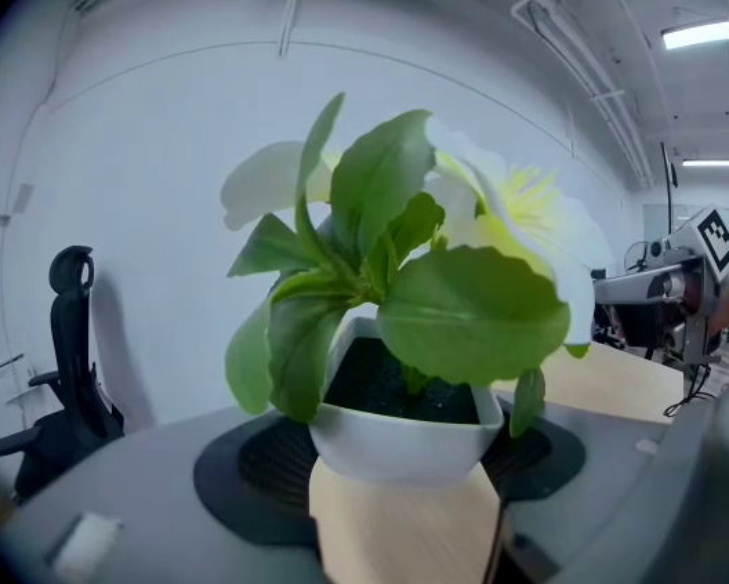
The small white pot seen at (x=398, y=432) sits 0.05 m from the camera.
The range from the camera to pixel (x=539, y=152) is 1.11 m.
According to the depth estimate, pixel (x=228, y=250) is 0.77 m from the camera.
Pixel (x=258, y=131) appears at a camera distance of 0.71 m.
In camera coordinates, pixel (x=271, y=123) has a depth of 0.71 m.
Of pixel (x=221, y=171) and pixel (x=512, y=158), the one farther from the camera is pixel (x=512, y=158).
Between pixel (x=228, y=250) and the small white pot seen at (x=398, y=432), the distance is 0.93 m.
